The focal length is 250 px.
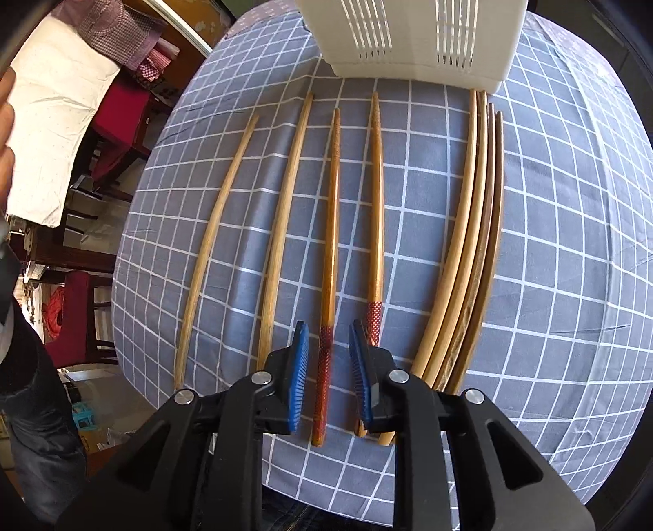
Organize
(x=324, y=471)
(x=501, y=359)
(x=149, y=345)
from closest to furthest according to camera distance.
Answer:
(x=501, y=359) < (x=324, y=471) < (x=149, y=345)

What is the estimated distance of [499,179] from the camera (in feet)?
0.380

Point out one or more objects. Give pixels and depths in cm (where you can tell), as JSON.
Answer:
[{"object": "desk", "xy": [550, 245]}, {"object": "red-ended chopstick", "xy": [327, 262], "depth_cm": 14.2}, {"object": "caddy", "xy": [412, 36]}]

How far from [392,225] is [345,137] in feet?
0.227

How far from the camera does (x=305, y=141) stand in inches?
6.29

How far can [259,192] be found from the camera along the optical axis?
6.40 inches

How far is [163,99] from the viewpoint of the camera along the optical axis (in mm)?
1007

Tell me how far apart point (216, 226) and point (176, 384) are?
14.2 cm

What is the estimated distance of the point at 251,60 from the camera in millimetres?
195

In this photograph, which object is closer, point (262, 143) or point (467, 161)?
point (467, 161)

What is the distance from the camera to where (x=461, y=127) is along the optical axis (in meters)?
0.127

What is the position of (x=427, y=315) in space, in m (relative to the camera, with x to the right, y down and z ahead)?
(0.056, 0.025, 0.126)

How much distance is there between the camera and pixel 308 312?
0.482ft

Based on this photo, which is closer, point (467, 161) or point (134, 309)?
point (467, 161)

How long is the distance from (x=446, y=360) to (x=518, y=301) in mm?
54

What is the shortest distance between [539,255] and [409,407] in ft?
0.394

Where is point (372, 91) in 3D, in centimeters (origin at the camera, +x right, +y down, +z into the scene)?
(3.5, -13.1, 14.8)

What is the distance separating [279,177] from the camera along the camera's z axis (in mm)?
161
